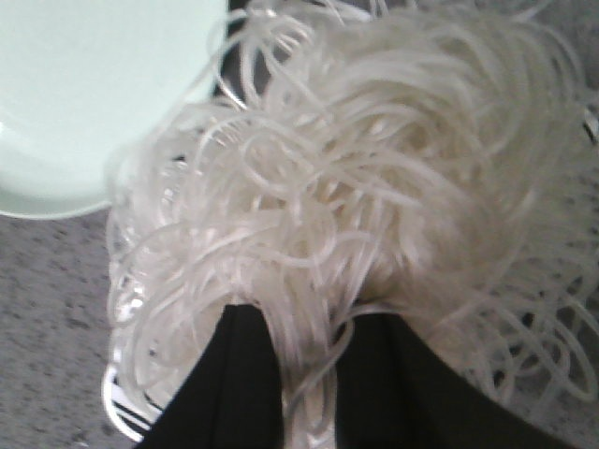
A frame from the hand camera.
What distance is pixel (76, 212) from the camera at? That's 211 mm.
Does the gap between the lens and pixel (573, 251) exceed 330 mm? no
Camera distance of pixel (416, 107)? I'd estimate 121 mm.
